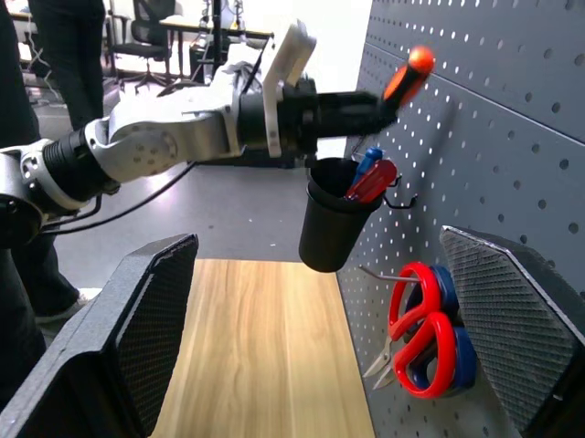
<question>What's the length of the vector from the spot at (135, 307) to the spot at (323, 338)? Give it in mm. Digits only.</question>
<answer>516</answer>
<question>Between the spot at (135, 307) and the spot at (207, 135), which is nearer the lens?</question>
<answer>spot at (135, 307)</answer>
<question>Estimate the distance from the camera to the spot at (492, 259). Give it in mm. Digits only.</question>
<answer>82</answer>
